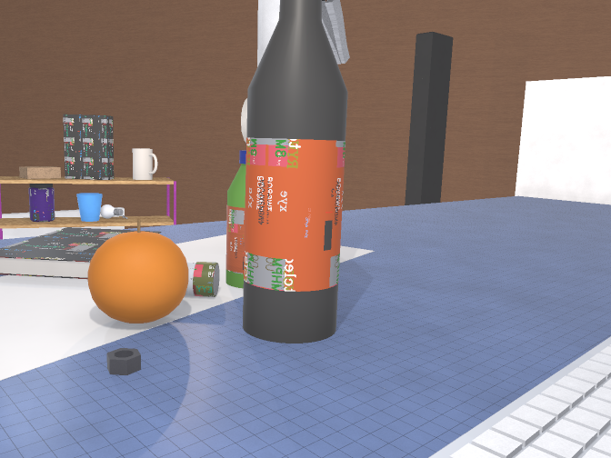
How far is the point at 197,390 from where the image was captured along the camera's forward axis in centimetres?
32.2

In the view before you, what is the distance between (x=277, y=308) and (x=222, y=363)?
0.06 metres

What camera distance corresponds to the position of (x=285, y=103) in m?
0.38

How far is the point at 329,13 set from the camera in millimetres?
966

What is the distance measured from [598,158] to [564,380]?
1.54 m

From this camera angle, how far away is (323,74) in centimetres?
38.3

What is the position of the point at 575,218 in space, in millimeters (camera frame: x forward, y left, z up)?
(1260, -612, 24)

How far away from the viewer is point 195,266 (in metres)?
0.50

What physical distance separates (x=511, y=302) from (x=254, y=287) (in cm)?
27.7

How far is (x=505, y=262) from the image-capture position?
737 mm

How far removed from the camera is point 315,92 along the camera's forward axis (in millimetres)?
378

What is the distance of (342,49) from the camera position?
1.01 metres

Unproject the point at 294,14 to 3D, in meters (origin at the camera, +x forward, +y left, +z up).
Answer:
(0.390, 0.008, 0.153)
